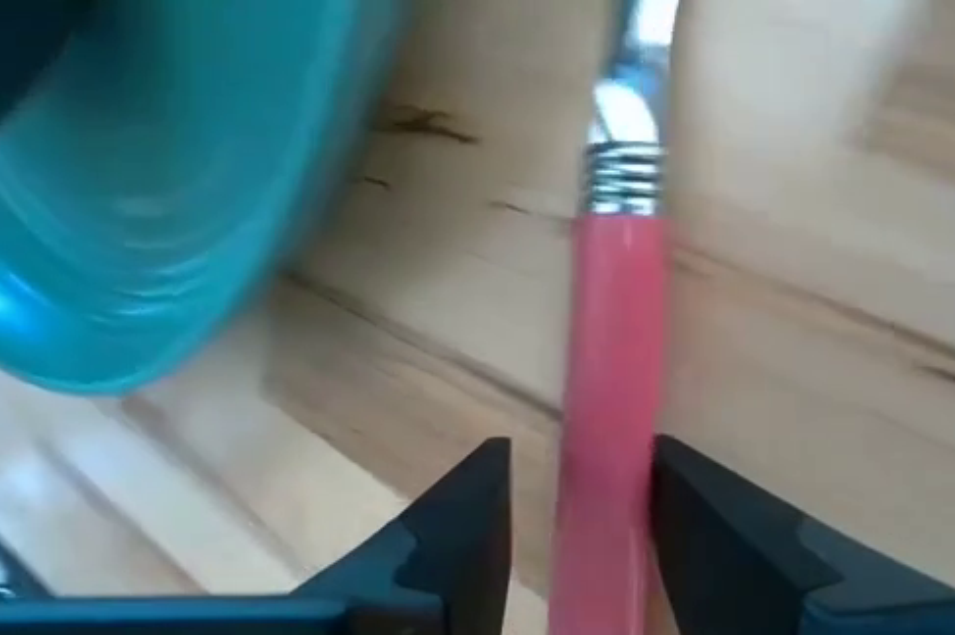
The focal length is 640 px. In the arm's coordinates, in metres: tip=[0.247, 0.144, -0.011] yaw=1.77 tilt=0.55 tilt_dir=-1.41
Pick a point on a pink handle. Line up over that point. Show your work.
Pink handle: at (606, 392)
Going straight down, the gripper lands at: (587, 464)
Gap right in the picture: about 0.007 m
Gap up in the picture: about 0.018 m
Picture right, in the arm's axes = (cos(yaw), sin(yaw)) = (cos(1.77), sin(1.77)) = (-0.198, 0.980)
Picture up, in the arm's axes = (-sin(yaw), cos(yaw)) = (-0.980, -0.198)
Move = gap right * picture right + gap up * picture up = 0.007 * (-0.198, 0.980) + 0.018 * (-0.980, -0.198) = (-0.019, 0.003) m
New position = tip + move = (0.247, 0.144) + (-0.019, 0.003) = (0.228, 0.147) m
Distance to move = sqrt((-0.019)^2 + 0.003^2) = 0.019 m
Lined up already (within 0.02 m)? 0.019 < 0.02, so yes
